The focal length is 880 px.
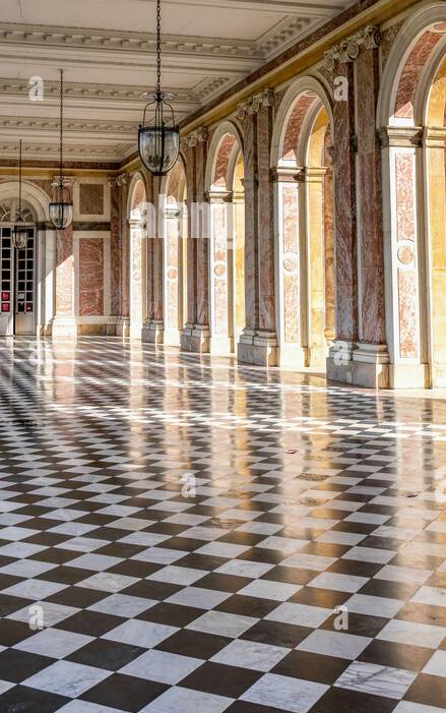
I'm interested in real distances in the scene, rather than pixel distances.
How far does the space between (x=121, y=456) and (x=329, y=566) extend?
11.6 ft

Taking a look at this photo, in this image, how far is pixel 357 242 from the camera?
13.6m

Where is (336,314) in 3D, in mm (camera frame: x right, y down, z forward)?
(1852, -699, 14395)

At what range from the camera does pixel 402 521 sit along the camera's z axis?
18.7 feet

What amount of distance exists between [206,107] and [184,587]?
17.0 metres

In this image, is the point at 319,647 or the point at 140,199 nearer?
the point at 319,647

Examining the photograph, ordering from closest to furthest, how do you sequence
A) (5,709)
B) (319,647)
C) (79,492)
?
(5,709) → (319,647) → (79,492)

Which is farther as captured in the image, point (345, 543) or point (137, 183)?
point (137, 183)

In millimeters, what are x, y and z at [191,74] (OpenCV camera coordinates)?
(-673, -6037, 18289)

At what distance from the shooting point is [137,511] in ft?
19.7

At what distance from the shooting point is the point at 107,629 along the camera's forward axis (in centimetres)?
392

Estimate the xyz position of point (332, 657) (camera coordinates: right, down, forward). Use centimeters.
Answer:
(43, 118, 364)

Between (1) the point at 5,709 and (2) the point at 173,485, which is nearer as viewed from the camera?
(1) the point at 5,709

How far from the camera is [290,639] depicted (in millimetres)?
3817

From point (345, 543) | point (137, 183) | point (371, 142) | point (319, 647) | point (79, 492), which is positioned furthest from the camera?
point (137, 183)

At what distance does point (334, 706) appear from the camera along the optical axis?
322cm

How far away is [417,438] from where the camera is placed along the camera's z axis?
28.7 ft

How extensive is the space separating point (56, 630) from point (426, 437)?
5.62 meters

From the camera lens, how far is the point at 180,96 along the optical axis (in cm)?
2014

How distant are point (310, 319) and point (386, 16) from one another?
598cm

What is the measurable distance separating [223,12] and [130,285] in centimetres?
1531

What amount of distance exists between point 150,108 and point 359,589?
19.1 meters

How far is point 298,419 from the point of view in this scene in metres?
10.2
